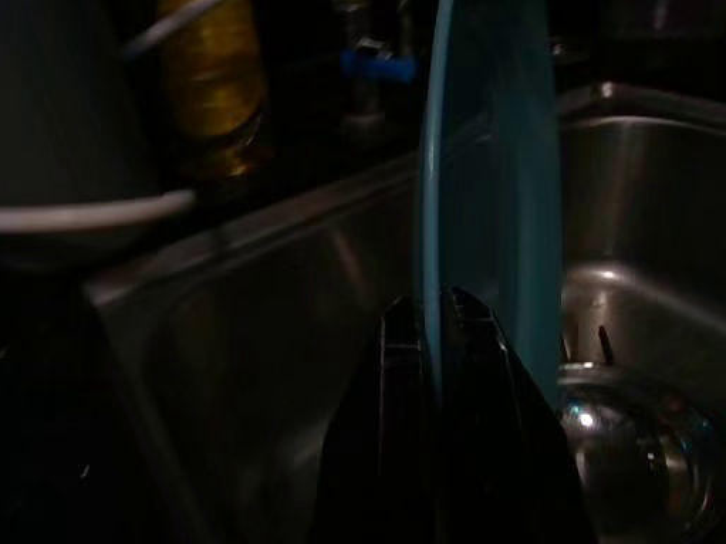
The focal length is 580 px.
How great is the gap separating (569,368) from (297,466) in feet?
0.805

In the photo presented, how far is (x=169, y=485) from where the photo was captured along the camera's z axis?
240mm

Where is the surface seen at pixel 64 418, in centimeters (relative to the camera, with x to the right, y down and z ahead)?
(-12.9, 6.3, 25.7)

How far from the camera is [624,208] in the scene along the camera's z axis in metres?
0.541

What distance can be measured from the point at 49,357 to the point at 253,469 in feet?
0.618

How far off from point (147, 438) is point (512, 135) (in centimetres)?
19.9

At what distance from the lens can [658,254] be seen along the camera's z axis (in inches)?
21.40

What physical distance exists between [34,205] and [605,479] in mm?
424

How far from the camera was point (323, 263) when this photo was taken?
43.6 centimetres

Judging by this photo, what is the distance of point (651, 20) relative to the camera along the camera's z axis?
23.60 inches

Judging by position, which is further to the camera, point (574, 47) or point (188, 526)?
point (574, 47)

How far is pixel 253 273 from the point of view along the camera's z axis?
0.406 metres

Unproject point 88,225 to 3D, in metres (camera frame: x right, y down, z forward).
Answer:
(-0.145, -0.025, 0.310)

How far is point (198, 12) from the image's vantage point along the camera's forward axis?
357 mm

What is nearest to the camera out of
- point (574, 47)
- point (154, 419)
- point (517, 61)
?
point (517, 61)

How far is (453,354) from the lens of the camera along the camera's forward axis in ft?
0.267

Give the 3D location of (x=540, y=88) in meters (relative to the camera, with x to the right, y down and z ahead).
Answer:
(0.064, -0.066, 0.203)

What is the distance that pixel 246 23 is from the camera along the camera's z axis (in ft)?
1.316

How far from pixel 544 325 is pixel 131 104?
273mm

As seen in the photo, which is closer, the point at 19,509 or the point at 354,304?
the point at 19,509

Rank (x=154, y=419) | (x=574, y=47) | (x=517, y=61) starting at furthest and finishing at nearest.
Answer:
(x=574, y=47) > (x=154, y=419) > (x=517, y=61)

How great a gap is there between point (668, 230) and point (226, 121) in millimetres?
407
